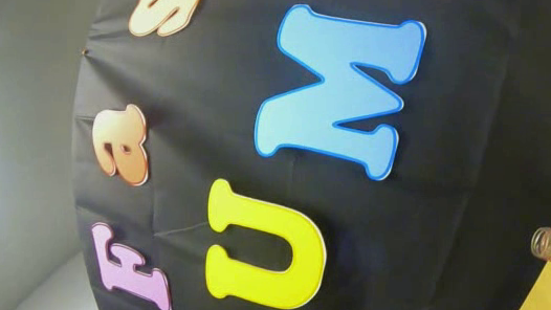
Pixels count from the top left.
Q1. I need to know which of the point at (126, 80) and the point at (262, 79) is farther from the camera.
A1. The point at (126, 80)

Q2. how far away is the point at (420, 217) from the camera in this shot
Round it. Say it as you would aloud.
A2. Sixty-three centimetres

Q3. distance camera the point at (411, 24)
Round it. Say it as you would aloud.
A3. Fifty-eight centimetres

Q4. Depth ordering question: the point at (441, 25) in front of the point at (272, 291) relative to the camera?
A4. Yep

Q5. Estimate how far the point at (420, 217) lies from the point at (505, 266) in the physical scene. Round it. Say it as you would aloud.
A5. Twenty-three centimetres

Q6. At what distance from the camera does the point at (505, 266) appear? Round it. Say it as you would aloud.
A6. Fifty-six centimetres

